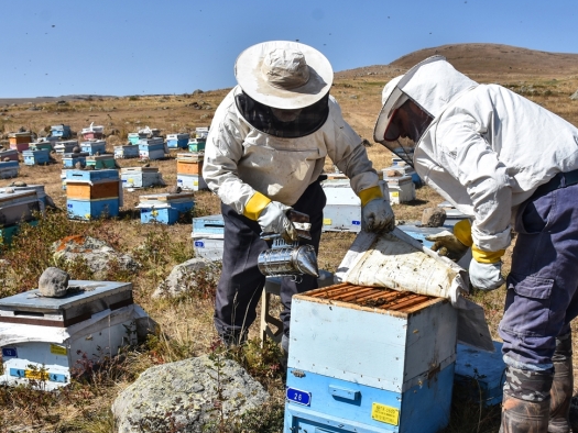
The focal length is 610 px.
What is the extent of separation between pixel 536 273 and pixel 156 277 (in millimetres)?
4537

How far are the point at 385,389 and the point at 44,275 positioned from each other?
2.47m

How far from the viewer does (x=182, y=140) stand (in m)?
20.3

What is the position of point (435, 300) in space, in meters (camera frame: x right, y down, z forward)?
(0.69, 0.39, 2.86)

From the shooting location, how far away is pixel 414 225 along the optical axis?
255 inches

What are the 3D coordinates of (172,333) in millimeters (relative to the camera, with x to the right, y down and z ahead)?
(-913, 917, 4775)

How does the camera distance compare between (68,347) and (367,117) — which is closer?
(68,347)

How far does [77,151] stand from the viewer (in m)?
19.3

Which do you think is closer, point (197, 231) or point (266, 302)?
point (266, 302)

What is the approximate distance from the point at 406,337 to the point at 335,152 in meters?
1.50

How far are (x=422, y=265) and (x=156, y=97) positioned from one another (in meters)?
52.2

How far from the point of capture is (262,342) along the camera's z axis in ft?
13.6

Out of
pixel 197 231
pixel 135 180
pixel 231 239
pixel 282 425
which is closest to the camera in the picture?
pixel 282 425

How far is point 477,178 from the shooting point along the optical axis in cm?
248

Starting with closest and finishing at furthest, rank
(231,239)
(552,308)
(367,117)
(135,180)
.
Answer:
(552,308) → (231,239) → (135,180) → (367,117)

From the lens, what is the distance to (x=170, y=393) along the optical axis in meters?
3.24

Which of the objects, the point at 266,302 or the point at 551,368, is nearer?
the point at 551,368

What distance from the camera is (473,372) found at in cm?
354

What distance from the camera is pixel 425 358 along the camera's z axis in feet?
9.17

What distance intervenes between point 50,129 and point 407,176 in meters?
22.9

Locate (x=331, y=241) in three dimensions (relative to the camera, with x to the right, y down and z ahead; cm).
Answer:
(59, 34, 845)

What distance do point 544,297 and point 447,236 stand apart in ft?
2.73

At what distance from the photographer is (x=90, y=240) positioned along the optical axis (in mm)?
7000
